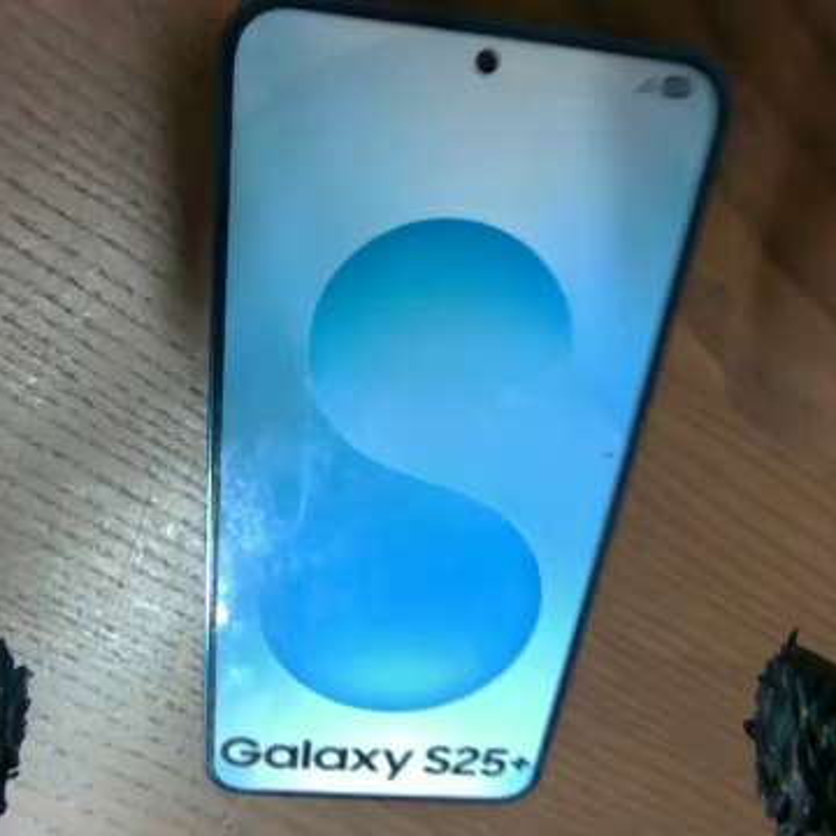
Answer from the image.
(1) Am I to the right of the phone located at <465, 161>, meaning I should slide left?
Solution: no
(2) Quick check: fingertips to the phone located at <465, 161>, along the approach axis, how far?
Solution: approx. 4.7 centimeters
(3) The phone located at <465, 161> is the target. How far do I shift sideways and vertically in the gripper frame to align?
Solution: right: 1.1 centimeters, up: 5.7 centimeters
